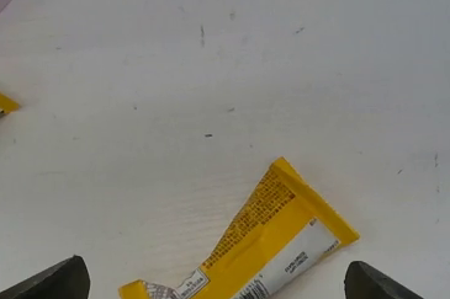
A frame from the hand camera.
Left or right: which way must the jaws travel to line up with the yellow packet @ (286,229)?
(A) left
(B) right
(B)
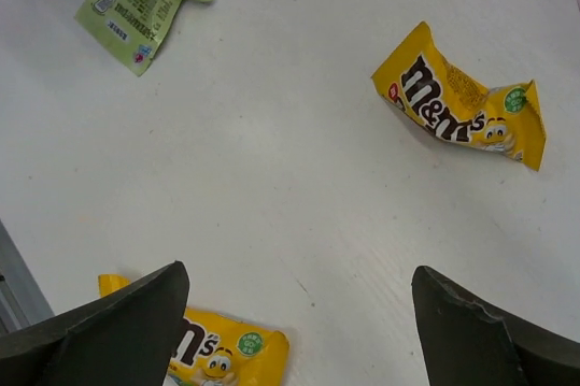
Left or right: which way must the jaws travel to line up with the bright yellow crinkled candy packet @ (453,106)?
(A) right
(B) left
(A)
